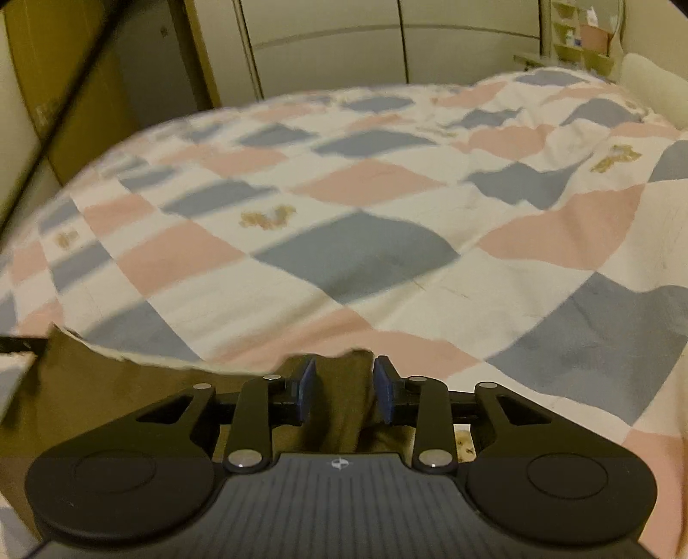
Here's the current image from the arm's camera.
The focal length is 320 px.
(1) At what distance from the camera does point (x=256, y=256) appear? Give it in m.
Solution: about 0.346 meters
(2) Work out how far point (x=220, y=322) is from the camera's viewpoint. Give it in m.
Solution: about 0.292 meters
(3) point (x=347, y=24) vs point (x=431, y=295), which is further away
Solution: point (x=347, y=24)
